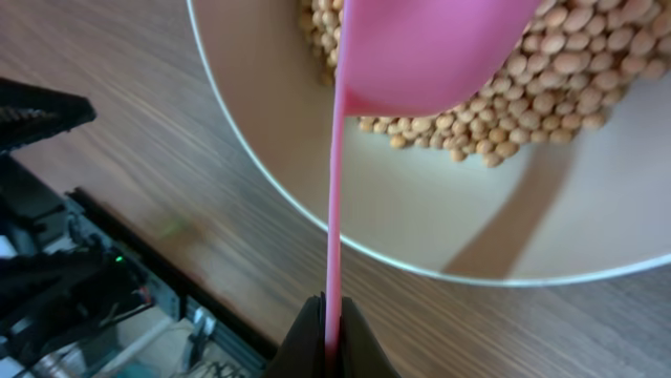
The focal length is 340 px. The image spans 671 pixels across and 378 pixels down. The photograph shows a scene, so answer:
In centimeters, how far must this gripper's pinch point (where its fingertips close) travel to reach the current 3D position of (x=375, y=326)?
22.2

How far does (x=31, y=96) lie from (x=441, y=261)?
217mm

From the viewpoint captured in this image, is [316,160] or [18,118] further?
[18,118]

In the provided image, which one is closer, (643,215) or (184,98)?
(643,215)

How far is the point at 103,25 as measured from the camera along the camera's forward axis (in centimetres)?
30.7

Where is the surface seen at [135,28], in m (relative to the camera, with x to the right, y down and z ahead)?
(-0.167, -0.136, 0.287)

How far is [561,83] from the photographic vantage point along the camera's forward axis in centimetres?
11.8

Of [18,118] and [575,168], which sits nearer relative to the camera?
[575,168]

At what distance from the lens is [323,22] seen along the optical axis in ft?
0.460

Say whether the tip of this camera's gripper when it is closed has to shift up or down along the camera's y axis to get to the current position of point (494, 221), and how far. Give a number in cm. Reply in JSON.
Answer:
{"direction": "up", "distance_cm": 2.3}

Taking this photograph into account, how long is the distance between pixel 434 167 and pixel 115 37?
1.025ft

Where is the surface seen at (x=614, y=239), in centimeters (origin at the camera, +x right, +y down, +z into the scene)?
(7.5, 1.4, 8.9)

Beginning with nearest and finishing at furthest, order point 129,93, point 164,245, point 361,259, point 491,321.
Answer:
point 491,321
point 361,259
point 129,93
point 164,245

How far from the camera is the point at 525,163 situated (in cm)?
13.4

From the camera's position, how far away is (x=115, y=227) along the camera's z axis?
46.5 cm

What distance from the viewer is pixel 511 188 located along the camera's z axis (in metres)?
0.131

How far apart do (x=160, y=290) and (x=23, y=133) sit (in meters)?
0.284

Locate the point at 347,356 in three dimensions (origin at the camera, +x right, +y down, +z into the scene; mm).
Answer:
(3, 31, 62)

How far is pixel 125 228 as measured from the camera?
465 millimetres

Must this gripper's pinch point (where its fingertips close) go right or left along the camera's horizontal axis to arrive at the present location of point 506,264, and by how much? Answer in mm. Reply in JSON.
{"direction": "right", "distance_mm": 54}

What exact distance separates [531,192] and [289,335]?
0.102 m

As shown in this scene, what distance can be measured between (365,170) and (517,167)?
0.061m

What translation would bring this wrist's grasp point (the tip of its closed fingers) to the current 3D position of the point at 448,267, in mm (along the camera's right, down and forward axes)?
(39, -9, 18)

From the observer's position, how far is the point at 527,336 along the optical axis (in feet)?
0.740

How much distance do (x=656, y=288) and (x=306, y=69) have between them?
0.210 meters

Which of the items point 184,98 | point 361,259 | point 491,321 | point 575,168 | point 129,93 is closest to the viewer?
point 575,168

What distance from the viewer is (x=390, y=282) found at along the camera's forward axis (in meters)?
0.266
